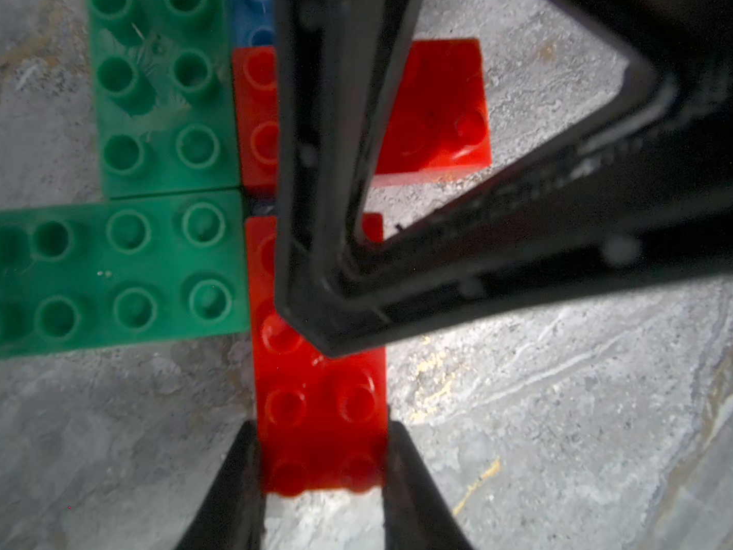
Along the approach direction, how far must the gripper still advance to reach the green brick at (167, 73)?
1.2 inches
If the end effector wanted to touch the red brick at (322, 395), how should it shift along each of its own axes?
left by 0.0 inches, then up by 0.9 inches, then back by 0.2 inches
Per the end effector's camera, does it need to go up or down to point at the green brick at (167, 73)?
up
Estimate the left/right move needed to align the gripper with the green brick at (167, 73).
left by 1.5 inches
